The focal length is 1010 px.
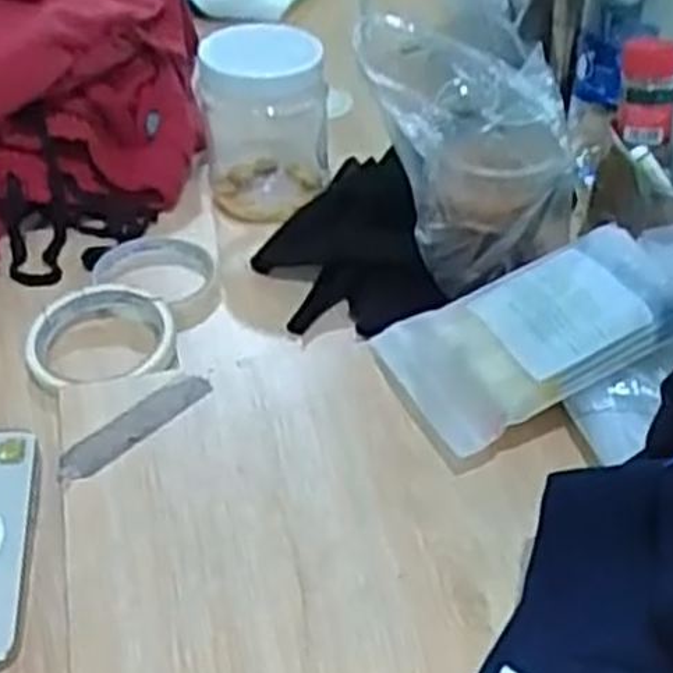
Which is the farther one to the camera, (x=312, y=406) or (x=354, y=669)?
(x=312, y=406)

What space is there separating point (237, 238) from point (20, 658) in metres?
0.38

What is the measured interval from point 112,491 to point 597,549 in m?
0.26

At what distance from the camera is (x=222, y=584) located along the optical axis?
50.6cm

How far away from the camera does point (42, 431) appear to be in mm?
659

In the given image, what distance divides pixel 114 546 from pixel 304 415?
5.04 inches

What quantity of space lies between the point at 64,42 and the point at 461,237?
1.078 ft

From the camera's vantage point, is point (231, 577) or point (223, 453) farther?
point (223, 453)

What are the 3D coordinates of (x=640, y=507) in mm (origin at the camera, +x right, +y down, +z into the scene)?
(136, 77, 440)

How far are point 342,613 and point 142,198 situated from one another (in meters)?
0.44

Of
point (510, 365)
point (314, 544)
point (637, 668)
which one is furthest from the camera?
point (510, 365)

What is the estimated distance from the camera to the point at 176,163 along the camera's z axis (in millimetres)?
845

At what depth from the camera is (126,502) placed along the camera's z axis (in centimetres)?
55.3

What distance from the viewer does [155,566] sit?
52.4 cm

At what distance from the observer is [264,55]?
74.9 centimetres

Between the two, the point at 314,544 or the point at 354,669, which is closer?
the point at 354,669

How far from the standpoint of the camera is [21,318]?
0.72m

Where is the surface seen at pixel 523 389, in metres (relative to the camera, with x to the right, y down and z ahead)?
(0.105, 0.030, 0.564)

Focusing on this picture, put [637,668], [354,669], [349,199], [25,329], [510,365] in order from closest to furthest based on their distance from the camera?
[637,668]
[354,669]
[510,365]
[25,329]
[349,199]

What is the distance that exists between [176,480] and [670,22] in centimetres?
56.2

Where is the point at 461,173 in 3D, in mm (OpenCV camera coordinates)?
(78, -101, 636)

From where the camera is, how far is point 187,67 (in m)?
0.88

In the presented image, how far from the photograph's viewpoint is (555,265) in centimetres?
61.8
